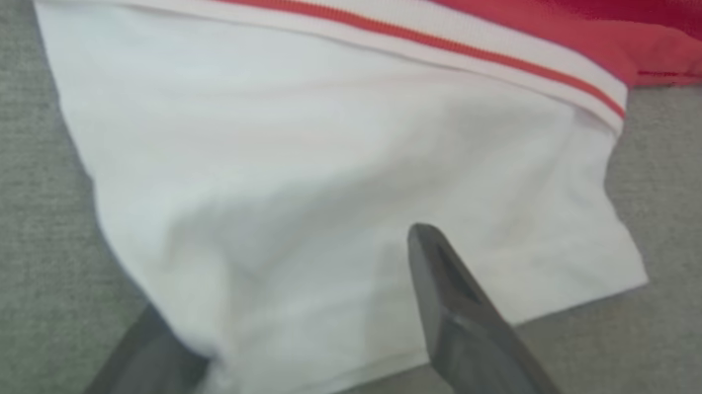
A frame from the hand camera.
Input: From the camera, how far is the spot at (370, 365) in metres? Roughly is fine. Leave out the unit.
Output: 0.10
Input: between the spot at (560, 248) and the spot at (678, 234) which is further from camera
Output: spot at (678, 234)
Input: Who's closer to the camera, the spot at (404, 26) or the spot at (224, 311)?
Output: spot at (224, 311)
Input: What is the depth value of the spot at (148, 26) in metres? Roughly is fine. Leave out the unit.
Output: 0.11
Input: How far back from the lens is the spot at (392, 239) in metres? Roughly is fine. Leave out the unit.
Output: 0.11
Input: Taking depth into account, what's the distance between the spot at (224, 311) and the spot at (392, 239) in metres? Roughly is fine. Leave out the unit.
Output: 0.04
